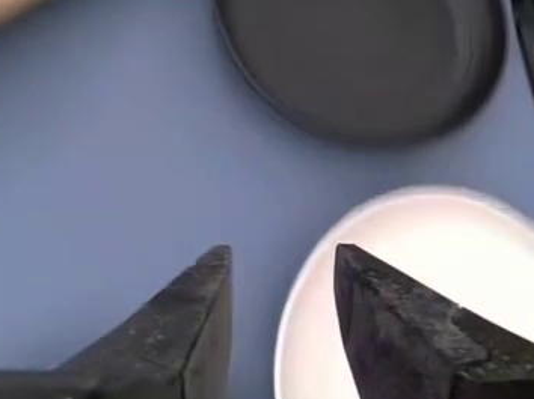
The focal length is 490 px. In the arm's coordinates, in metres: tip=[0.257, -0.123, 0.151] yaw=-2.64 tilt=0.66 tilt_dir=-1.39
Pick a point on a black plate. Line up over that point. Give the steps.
Black plate: pixel (362, 23)
Where the gripper would land: (196, 293)
Offset right in the image ≈ 0.104 m
Offset up in the image ≈ 0.175 m
Image right, in the arm's axes = (cos(yaw), sin(yaw)) = (cos(-2.64), sin(-2.64)) = (-0.877, -0.481)
Image up, in the arm's axes = (-sin(yaw), cos(yaw)) = (0.481, -0.877)
Move = offset right · image right + offset up · image up = 0.104 · (-0.877, -0.481) + 0.175 · (0.481, -0.877) = (-0.007, -0.203) m
Target = tip + move = (0.257, -0.123) + (-0.007, -0.203) = (0.250, -0.326) m
Distance to move = √((-0.007)² + (-0.203)²) = 0.203 m
Lined up to begin with (within 0.02 m)? 0.203 ≥ 0.02, so no
